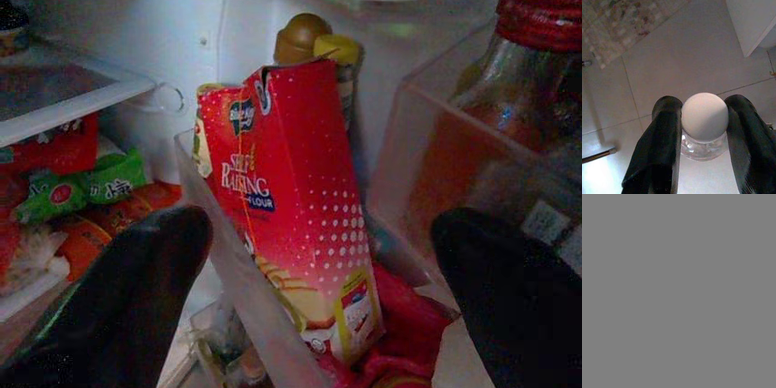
[INFO] the spot at pixel (669, 103) distance to camera: 8.3 centimetres
[INFO] the spot at pixel (771, 52) distance to camera: 58.3 centimetres
[INFO] the spot at pixel (765, 84) distance to camera: 59.5 centimetres
[INFO] the spot at pixel (635, 30) distance to camera: 72.7 centimetres
[INFO] the spot at pixel (637, 86) distance to camera: 75.0 centimetres
[INFO] the spot at pixel (690, 97) distance to camera: 9.0 centimetres
[INFO] real distance the spot at pixel (622, 135) to the spot at pixel (637, 86): 24.9 centimetres
[INFO] camera depth of the spot at pixel (622, 135): 79.4 centimetres
